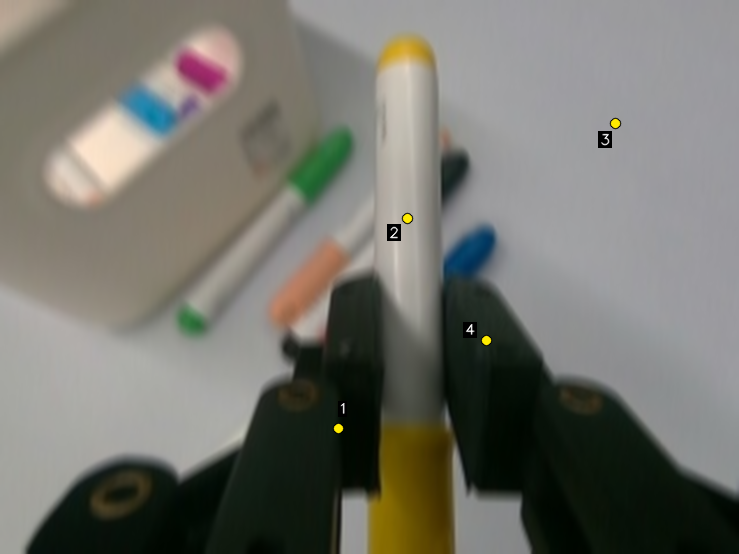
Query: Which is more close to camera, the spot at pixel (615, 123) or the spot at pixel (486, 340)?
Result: The spot at pixel (486, 340)
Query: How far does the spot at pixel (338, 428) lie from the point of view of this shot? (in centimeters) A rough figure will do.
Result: 6 centimetres
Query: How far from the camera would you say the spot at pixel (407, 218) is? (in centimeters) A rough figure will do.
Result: 11 centimetres
